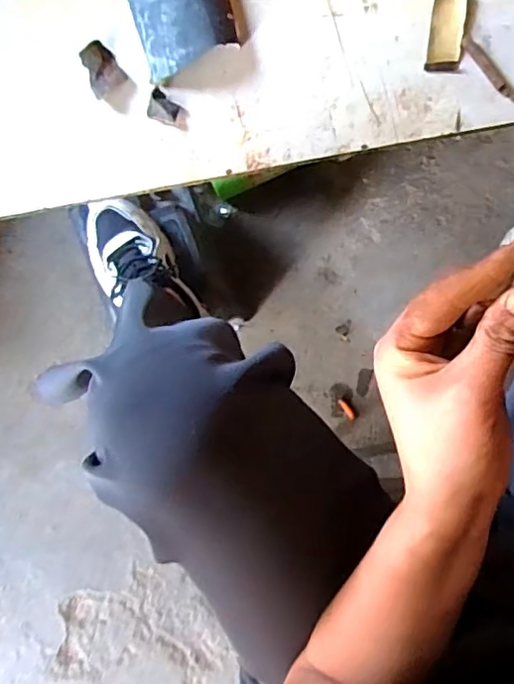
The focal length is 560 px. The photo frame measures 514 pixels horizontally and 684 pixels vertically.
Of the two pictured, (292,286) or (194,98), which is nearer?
(194,98)

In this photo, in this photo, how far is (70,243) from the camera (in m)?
0.978

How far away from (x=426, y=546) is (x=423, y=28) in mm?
484

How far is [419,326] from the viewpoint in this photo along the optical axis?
255 mm

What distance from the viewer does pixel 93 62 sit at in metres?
0.546

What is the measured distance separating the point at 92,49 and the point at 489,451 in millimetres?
515

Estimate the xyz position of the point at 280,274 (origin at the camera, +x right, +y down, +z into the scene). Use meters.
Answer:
(0.048, -0.121, 0.975)

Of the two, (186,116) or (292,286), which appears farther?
(292,286)

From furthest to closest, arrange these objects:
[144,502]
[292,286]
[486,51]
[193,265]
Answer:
1. [292,286]
2. [193,265]
3. [486,51]
4. [144,502]

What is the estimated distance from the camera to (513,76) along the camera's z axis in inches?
19.94

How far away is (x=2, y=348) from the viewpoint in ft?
3.306

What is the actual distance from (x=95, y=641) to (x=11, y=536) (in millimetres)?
227

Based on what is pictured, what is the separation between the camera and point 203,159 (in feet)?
1.787

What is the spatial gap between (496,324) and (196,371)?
0.174 m

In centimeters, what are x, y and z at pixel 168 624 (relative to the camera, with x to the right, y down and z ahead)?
(-13.9, 47.4, 98.8)

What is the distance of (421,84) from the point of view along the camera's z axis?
518 millimetres

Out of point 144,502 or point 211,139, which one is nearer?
point 144,502

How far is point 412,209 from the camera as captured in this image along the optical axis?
0.949 m

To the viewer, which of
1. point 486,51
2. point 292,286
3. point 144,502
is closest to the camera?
point 144,502

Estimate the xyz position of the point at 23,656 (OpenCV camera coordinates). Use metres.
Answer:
(-0.377, 0.524, 1.019)

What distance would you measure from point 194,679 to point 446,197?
3.055 ft

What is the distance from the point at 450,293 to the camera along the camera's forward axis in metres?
0.243

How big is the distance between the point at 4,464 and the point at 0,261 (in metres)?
0.353
